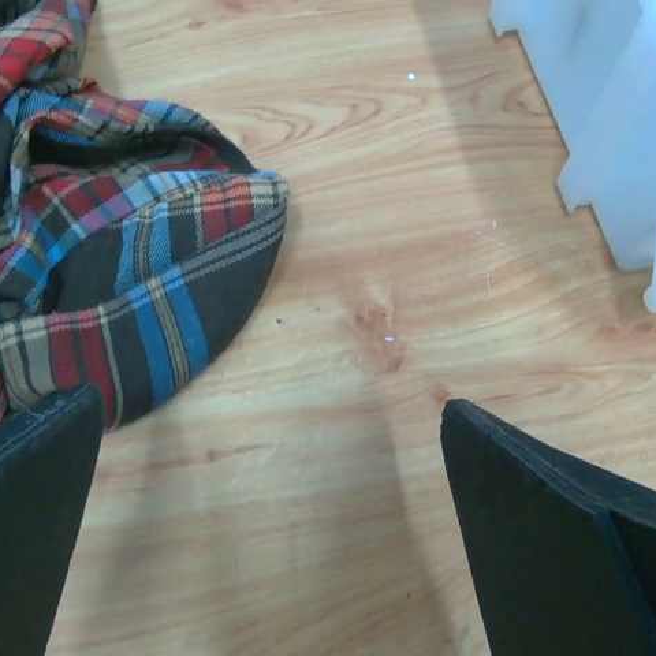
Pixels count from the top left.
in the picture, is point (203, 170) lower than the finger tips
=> No.
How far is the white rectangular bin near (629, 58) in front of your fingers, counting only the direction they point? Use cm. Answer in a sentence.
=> The approach-axis offset between the TCP and the white rectangular bin near (629, 58) is 7.9 cm.
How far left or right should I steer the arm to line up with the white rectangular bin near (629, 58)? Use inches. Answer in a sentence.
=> The TCP must translate sideways to align with the white rectangular bin near (629, 58), by 3.7 in to the right.
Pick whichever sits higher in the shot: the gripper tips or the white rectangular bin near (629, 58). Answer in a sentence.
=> In the shot, the white rectangular bin near (629, 58) appears higher than the gripper tips.
